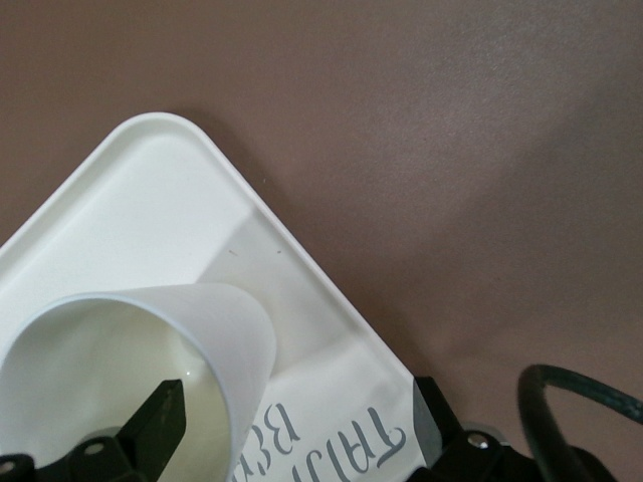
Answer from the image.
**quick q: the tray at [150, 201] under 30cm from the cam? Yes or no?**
Yes

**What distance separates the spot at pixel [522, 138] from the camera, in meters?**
Around 0.170m

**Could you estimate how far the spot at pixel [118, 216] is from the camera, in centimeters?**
Around 19.4cm

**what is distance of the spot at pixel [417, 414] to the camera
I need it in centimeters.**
Around 14.2cm

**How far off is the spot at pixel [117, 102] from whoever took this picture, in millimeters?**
Around 195mm

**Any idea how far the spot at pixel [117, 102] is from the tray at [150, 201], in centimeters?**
Around 5.4cm

